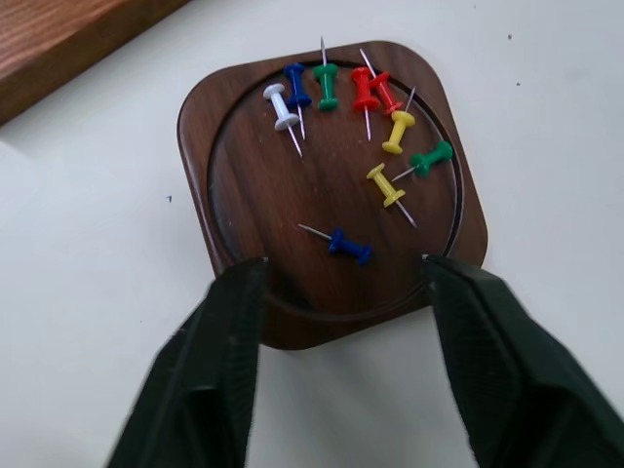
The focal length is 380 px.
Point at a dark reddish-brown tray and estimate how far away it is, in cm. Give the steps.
Location: (254, 189)
Endpoints: (292, 55), (373, 324)
Span in the image = sqrt((373 - 292)**2 + (324 - 55)**2) = 281 px
Actual span ~ 9.4 cm
Depth = focal length * actual span / span in the image = 380 * 9.4 / 281 = 12.7 cm
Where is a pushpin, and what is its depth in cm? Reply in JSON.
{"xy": [338, 244], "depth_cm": 12.3}
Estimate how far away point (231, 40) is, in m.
0.14
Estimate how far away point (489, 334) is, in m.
0.07
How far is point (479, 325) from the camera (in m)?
0.07
